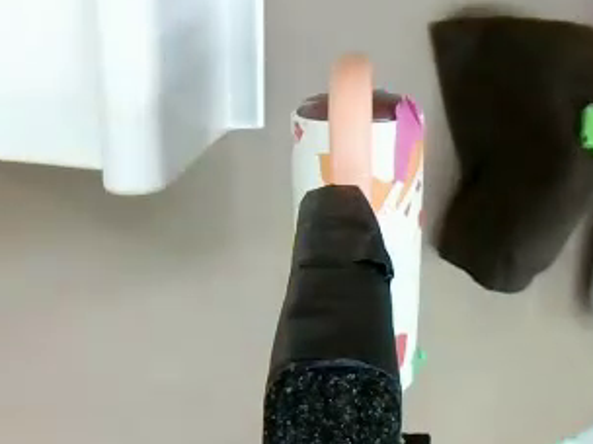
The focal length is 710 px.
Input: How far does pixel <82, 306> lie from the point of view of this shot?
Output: 0.362 m
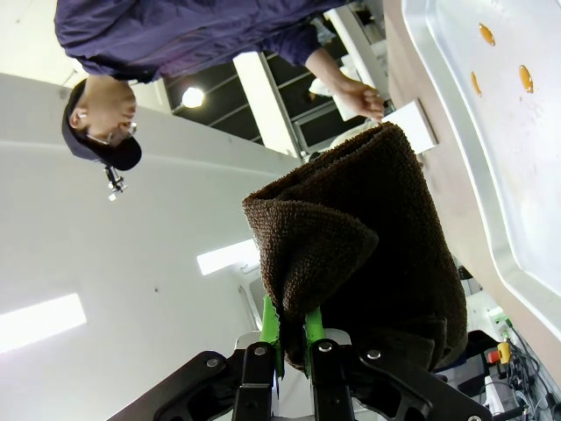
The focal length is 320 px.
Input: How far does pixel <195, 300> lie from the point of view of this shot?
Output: 2.569 m
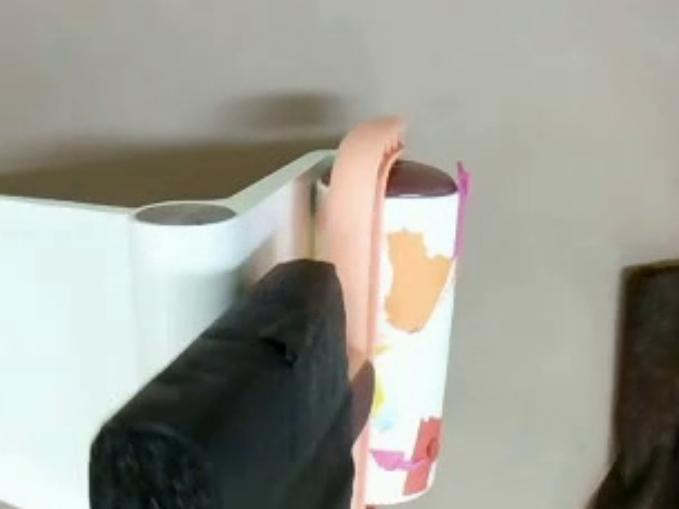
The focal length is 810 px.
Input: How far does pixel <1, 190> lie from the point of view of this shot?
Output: 0.227 m
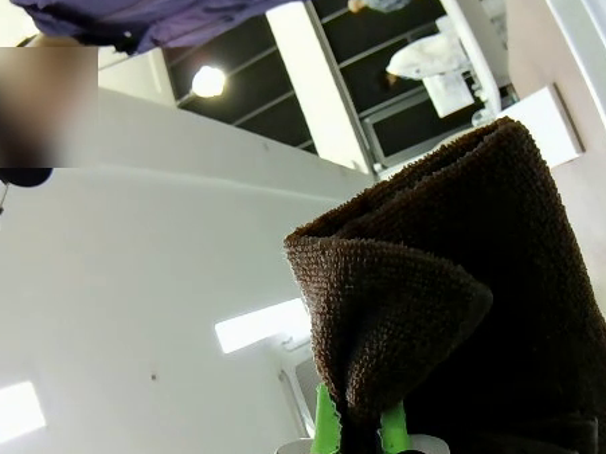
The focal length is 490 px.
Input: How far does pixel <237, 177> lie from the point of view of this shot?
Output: 3.608 m
